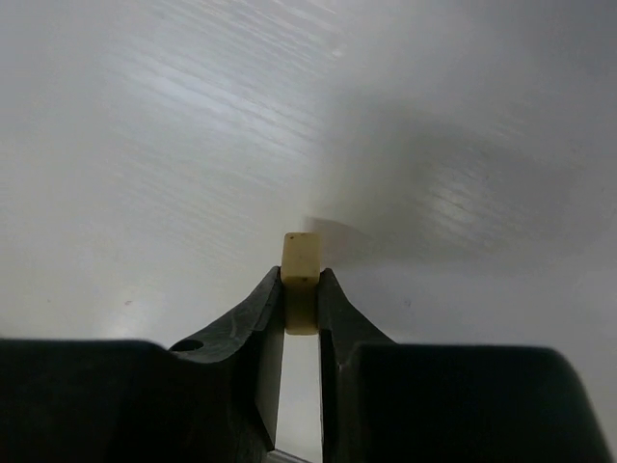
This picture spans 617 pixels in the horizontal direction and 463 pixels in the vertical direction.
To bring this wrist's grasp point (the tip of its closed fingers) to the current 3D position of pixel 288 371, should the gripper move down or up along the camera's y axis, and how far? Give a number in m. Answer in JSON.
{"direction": "down", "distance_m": 0.063}

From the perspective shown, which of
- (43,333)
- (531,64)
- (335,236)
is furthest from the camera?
(43,333)

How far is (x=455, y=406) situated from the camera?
0.03 m

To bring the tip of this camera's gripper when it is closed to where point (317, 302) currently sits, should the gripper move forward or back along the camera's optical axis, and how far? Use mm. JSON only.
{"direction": "back", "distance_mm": 19}

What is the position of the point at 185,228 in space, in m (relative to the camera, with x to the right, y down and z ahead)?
(-0.057, 0.000, 0.165)

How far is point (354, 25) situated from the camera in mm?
105

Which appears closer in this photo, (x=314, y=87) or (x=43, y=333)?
(x=314, y=87)

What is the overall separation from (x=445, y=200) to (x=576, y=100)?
47mm

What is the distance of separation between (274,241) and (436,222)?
2.58 inches

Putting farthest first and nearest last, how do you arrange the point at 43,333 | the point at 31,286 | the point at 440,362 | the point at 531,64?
the point at 43,333 > the point at 31,286 > the point at 531,64 > the point at 440,362

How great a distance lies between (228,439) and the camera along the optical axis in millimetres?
64

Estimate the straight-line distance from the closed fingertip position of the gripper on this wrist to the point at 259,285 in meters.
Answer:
0.03

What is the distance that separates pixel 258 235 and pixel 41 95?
9.6 centimetres

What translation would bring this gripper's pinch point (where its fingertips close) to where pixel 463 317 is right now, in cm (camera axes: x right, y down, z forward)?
(7.0, 2.0, 1.5)

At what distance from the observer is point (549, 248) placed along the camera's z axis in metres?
0.14

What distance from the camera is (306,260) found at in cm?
13.5

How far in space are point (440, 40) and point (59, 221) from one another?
0.18 metres

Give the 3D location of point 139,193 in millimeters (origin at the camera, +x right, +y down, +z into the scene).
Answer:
(-75, -15, 158)

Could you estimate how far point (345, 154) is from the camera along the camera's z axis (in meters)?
0.13

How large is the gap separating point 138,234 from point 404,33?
13.9cm

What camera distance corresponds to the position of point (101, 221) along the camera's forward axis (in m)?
0.17

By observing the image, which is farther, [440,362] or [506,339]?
[506,339]

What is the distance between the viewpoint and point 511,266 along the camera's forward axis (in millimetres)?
143

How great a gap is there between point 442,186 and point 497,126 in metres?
0.03

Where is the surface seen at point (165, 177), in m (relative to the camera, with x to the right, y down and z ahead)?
(-0.061, -0.020, 0.150)

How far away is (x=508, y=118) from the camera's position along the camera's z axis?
112mm

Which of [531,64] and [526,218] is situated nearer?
[531,64]
